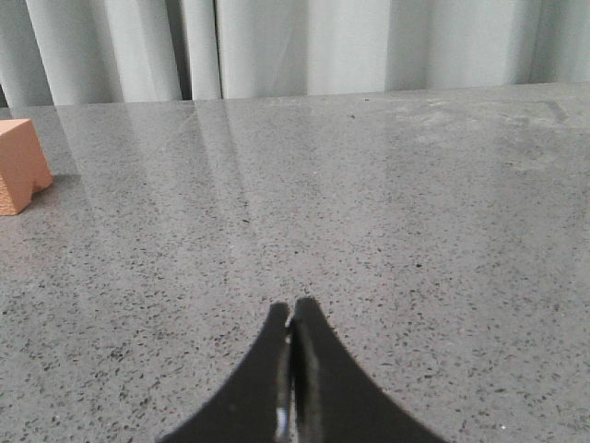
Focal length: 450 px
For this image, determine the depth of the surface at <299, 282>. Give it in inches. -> 10.2 in
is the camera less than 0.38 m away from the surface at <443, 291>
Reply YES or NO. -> YES
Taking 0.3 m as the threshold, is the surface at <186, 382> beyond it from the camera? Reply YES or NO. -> NO
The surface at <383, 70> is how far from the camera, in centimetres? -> 61.1 cm
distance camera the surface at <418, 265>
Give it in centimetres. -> 26.6 cm
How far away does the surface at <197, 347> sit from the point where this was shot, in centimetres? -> 21.9 cm
